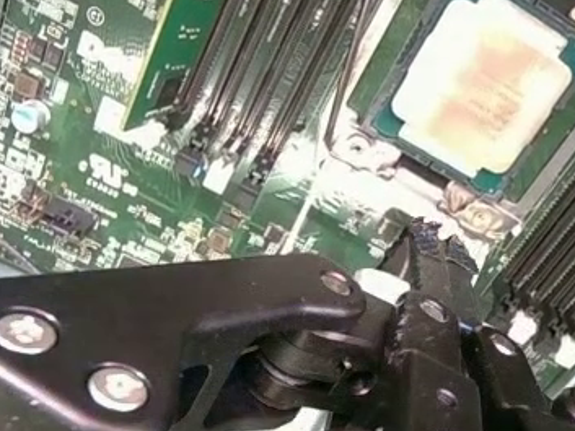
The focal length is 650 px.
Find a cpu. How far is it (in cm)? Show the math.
Pixel: (491, 77)
Edges: (434, 157), (529, 13)
Apparent size = sqrt((529 - 434)**2 + (157 - 13)**2) = 173 px
Actual size ~ 4.9 cm
Distance from the camera = focal length * actual size / apparent size = 650 * 4.9 / 173 = 18.4 cm
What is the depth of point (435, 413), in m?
0.087
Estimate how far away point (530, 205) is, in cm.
21.8
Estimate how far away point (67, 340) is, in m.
0.071
